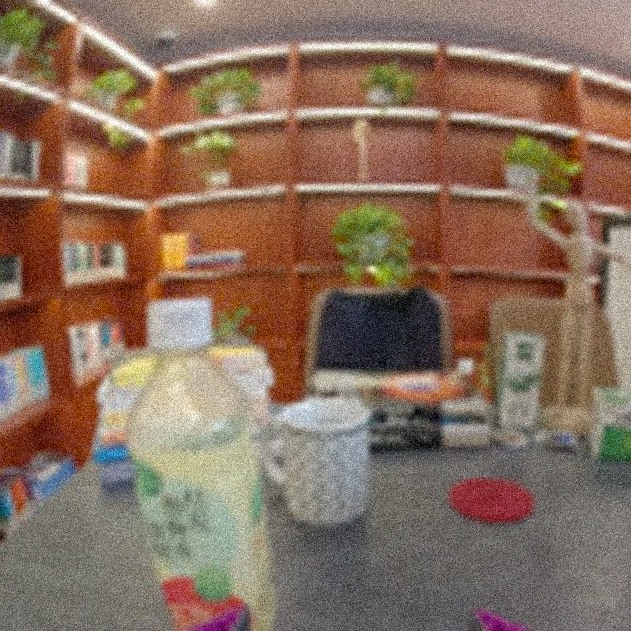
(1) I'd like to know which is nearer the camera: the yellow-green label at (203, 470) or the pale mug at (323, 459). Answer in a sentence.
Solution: Looking at the yellow-green label at (203, 470) and the pale mug at (323, 459), what sits nearer the lens is the yellow-green label.
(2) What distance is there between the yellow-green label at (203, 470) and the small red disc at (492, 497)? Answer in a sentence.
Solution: A straight line from the yellow-green label at (203, 470) to the small red disc at (492, 497) would be 33.2 centimetres long.
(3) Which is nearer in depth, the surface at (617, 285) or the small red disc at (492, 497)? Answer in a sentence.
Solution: Comparing the surface at (617, 285) and the small red disc at (492, 497), the smaller distance from the camera belongs to the small red disc at (492, 497).
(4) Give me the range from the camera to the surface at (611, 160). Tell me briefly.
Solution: The scene depth at the surface at (611, 160) is 239.8 centimetres.
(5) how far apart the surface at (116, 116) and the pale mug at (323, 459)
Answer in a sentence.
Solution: The direct distance between the surface at (116, 116) and the pale mug at (323, 459) works out to 234.1 centimetres.
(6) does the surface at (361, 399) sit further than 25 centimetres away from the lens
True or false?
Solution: true
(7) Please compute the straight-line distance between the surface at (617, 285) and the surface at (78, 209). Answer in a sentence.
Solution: The estimated distance from the surface at (78, 209) to the surface at (617, 285) is 241.4 centimetres.
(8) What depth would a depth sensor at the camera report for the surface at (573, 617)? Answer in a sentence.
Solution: Along the camera's viewing axis, the surface at (573, 617) is 24.0 centimetres out.
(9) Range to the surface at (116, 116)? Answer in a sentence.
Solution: Along the camera's viewing axis, the surface at (116, 116) is 212.2 centimetres out.
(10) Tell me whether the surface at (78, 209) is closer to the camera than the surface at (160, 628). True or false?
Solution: false
